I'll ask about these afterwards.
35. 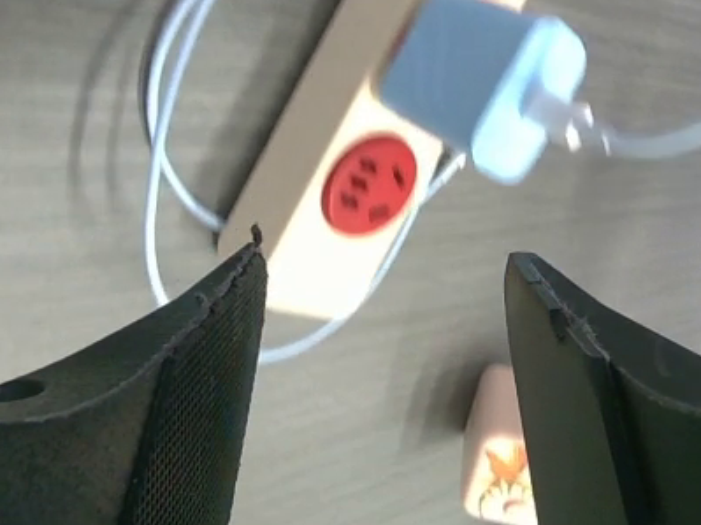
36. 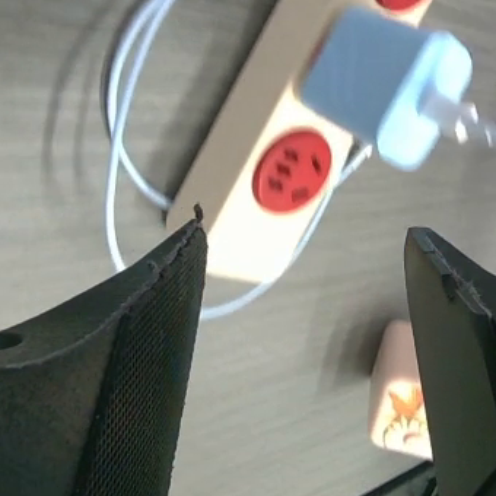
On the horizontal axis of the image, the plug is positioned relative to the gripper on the right.
